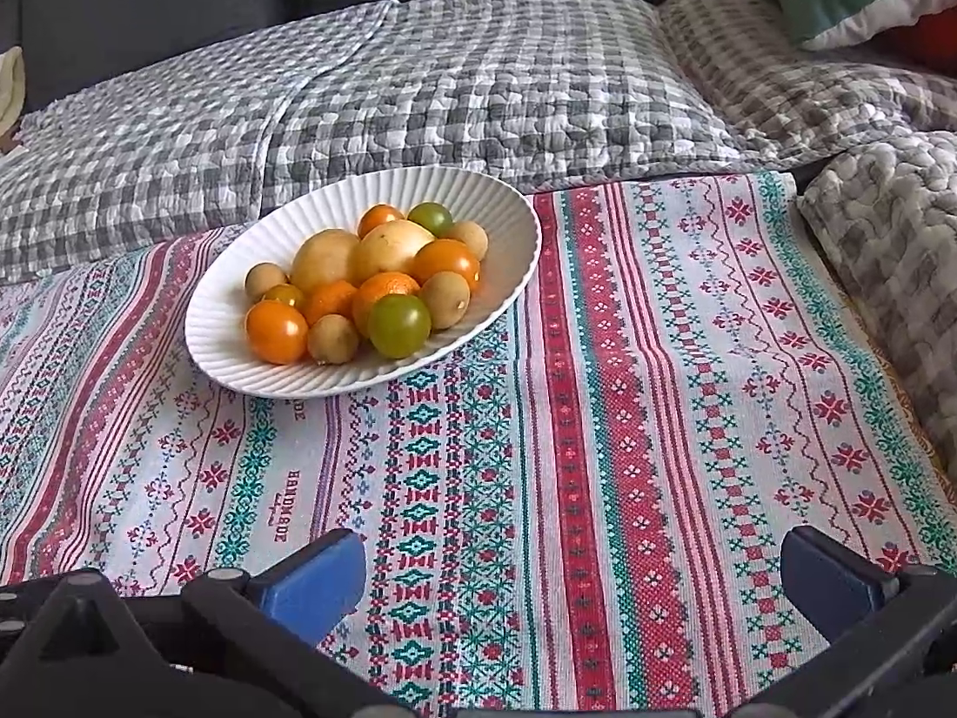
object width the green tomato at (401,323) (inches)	1.2
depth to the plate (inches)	13.6
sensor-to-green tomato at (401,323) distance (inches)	11.4
